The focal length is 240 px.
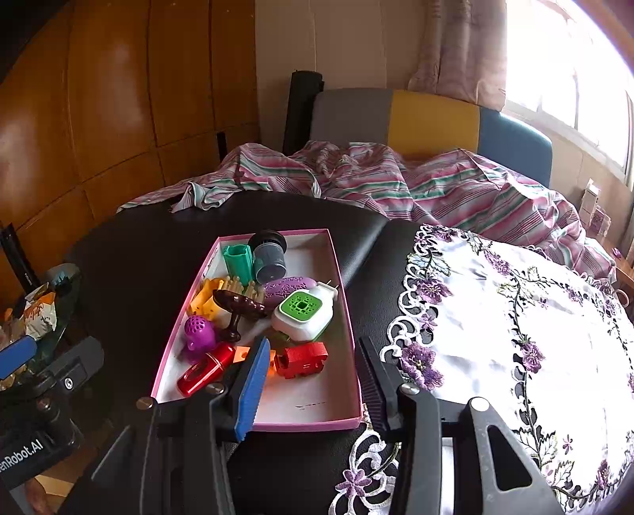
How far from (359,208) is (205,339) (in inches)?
17.63

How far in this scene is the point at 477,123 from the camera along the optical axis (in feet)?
2.16

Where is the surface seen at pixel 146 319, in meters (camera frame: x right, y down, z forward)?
(-0.241, 0.062, 0.292)

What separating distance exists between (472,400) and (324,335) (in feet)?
0.67

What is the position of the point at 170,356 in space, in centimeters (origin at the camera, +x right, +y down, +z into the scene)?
(-14.9, 8.4, 21.6)

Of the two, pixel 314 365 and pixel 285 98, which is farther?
pixel 285 98

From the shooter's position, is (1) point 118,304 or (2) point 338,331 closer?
(2) point 338,331

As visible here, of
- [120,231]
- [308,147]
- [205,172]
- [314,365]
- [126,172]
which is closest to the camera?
[314,365]

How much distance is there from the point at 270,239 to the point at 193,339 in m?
0.17

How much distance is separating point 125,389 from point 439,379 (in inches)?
14.10

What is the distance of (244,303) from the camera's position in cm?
23.6

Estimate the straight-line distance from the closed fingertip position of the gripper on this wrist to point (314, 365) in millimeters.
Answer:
99

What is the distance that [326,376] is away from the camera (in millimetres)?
225

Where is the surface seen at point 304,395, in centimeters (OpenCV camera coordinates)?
(-0.7, 11.1, 20.9)

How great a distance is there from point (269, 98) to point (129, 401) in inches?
64.26

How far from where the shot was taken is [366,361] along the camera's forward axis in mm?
96

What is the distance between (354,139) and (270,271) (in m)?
0.89

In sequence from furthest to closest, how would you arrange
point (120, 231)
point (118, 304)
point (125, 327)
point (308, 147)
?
point (308, 147) → point (120, 231) → point (118, 304) → point (125, 327)

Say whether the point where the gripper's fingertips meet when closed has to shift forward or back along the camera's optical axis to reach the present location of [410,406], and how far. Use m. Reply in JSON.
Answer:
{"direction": "back", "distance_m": 0.061}

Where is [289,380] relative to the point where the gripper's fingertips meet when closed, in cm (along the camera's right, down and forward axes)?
(-2.3, 6.5, 9.2)

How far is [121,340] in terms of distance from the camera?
0.847 ft

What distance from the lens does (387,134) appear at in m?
0.85

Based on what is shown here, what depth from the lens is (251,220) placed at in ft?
1.67

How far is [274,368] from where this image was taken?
229 millimetres

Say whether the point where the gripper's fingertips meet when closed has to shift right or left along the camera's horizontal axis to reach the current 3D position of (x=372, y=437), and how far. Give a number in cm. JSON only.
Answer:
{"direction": "right", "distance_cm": 5.2}

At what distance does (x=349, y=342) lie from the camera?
0.23 m

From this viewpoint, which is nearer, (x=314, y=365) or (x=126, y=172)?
(x=314, y=365)
